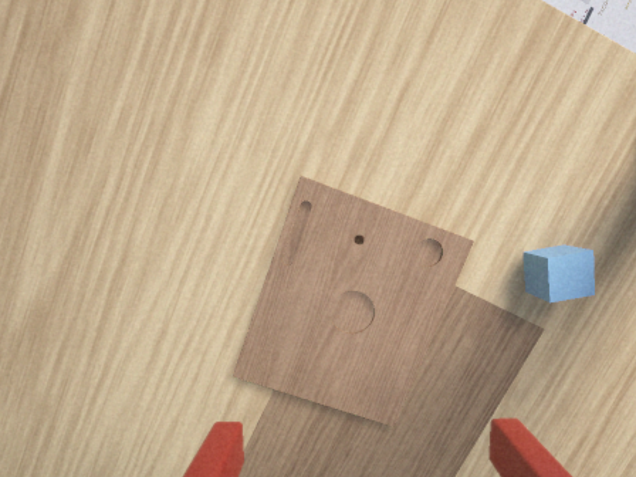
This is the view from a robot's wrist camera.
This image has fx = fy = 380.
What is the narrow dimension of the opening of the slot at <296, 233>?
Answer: 10 mm.
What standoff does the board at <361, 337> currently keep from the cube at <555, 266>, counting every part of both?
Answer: 50 mm.
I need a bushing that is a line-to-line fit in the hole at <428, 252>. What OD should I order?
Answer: 25 mm.
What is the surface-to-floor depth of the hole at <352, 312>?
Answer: 4 mm.
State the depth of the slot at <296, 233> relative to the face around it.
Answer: 5 mm.
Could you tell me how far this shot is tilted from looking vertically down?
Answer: 6 degrees.
